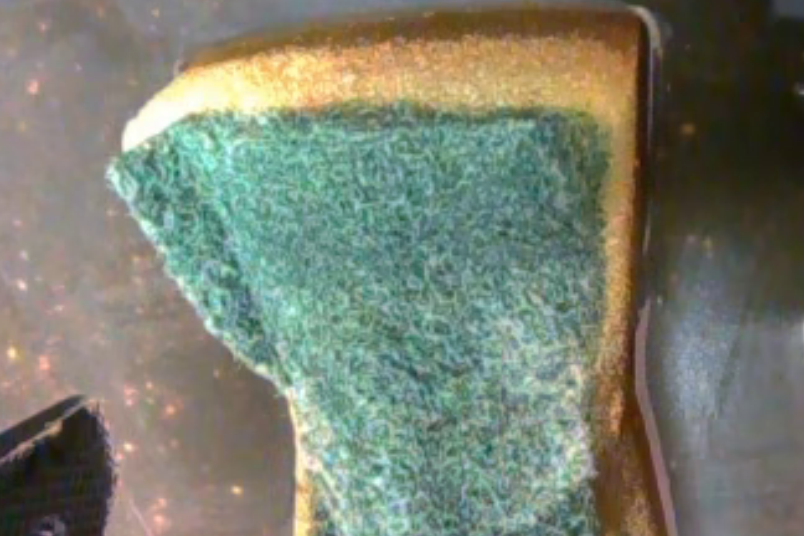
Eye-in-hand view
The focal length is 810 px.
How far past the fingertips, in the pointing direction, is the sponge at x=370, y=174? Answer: About 0.008 meters
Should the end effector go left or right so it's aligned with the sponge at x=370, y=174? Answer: Left
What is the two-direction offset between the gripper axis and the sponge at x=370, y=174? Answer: Left by 0.014 meters; up by 0.031 meters
